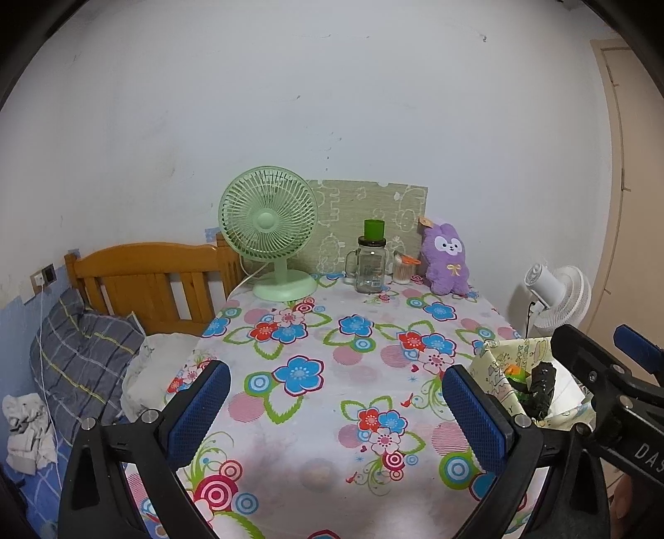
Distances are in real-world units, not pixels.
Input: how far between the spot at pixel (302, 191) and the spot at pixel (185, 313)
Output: 65.8 cm
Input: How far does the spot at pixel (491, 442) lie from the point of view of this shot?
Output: 6.1 cm
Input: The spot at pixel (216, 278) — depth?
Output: 78.1 cm
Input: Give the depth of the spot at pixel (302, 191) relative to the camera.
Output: 49.5 cm
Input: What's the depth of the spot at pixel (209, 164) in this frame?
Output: 63.4 cm
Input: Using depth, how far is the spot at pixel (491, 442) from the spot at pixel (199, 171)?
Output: 84.8 cm
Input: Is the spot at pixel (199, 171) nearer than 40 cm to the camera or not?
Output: no
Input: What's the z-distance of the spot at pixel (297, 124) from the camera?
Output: 60.3 cm
